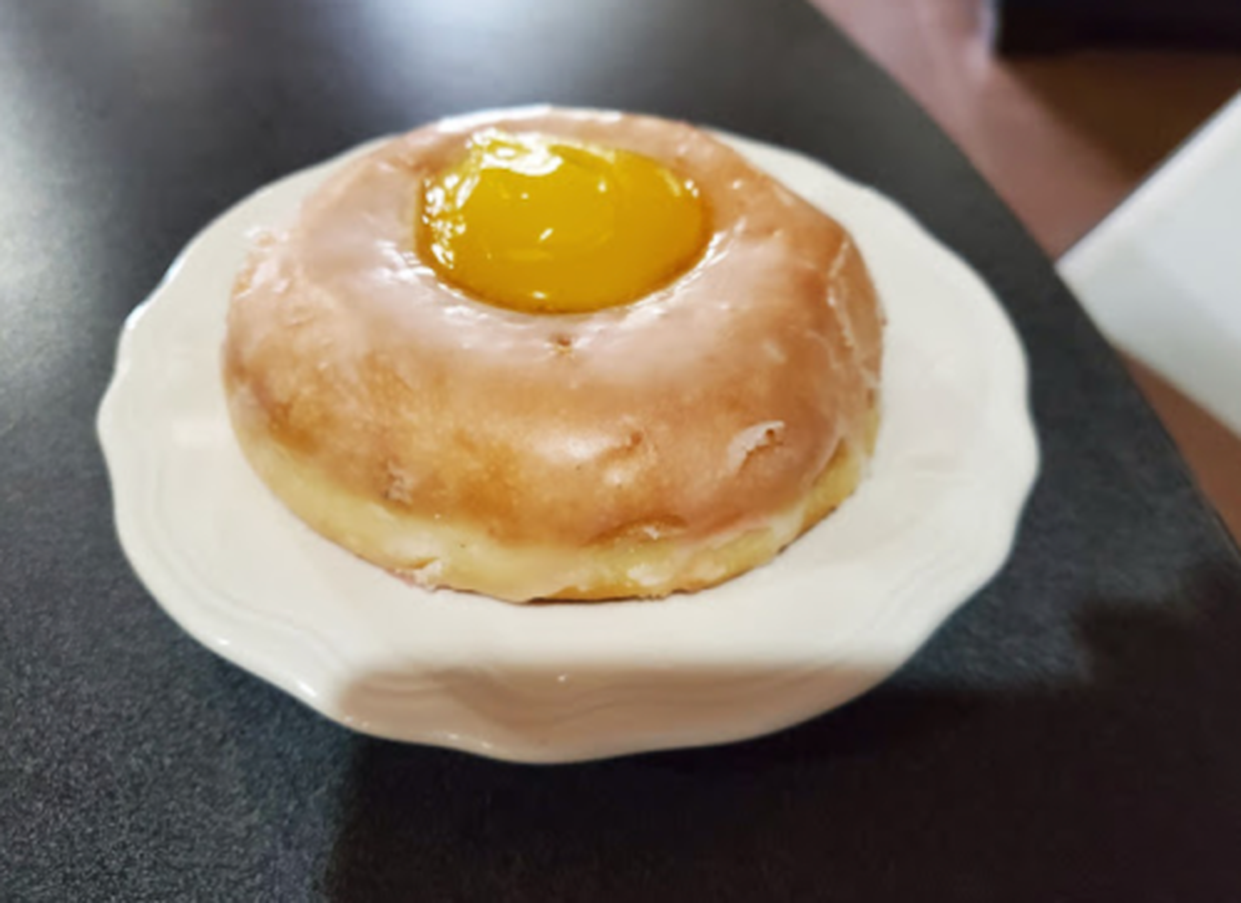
The z-distance from the camera to the white plate at pixel <578, 645> is 25.3 cm.
In this image, the depth of the yellow filling at pixel <558, 225> is roughly 27.2 cm.
The direct distance between the donut at pixel <555, 356> and the yellow filling at pixel <558, 225> works out to 2.7 cm.
